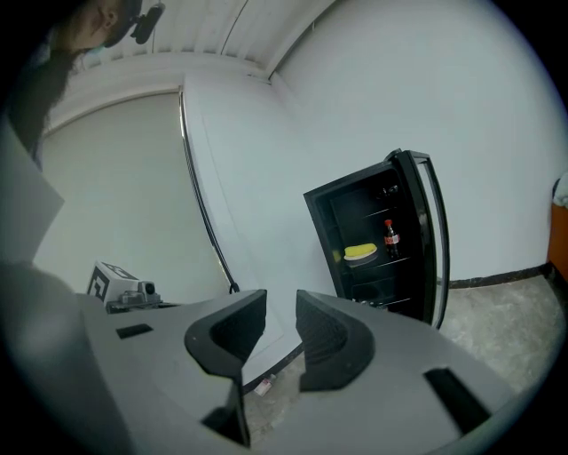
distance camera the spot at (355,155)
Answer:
approximately 92.2 centimetres
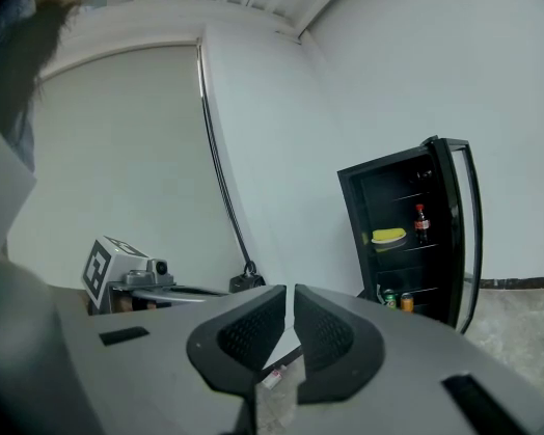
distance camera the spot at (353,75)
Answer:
approximately 88.7 centimetres
